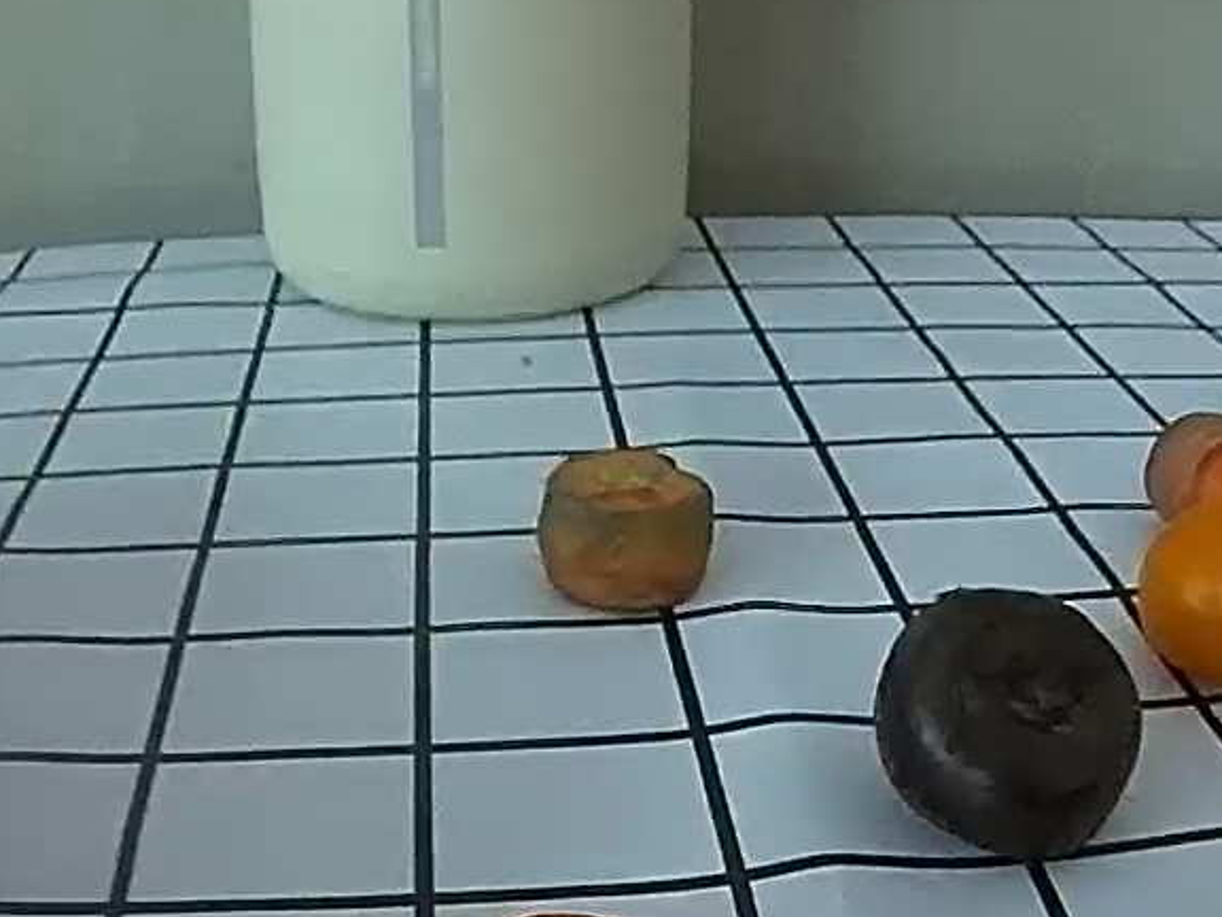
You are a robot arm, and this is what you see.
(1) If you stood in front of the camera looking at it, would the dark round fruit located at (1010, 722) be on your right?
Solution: no
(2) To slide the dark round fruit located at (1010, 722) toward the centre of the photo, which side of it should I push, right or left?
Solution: right
